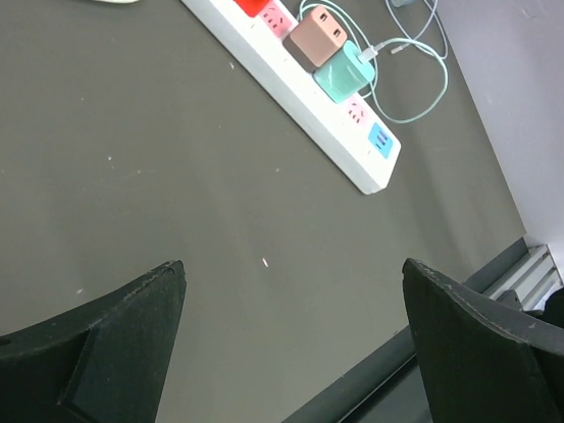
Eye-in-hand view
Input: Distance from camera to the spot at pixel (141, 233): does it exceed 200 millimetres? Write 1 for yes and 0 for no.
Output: 1
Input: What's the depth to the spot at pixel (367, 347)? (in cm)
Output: 37.8
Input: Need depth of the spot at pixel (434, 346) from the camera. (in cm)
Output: 11.3
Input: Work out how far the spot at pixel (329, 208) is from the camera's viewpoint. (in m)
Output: 0.399
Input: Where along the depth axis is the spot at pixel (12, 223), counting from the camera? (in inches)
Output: 9.1
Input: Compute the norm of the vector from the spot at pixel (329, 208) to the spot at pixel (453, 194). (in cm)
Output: 26.0
